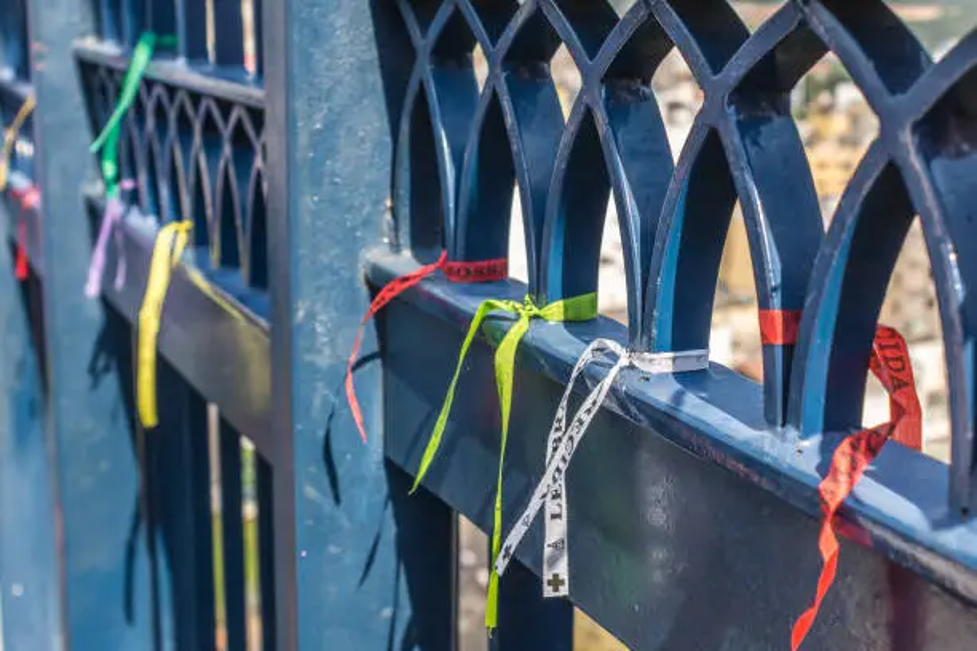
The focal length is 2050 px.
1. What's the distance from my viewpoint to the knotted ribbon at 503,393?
33.5 inches.
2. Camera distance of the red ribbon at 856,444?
27.3 inches.
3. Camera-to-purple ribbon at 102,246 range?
61.4 inches.
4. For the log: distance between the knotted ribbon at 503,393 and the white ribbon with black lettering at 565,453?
1.8 inches.
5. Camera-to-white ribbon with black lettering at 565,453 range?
32.4 inches.
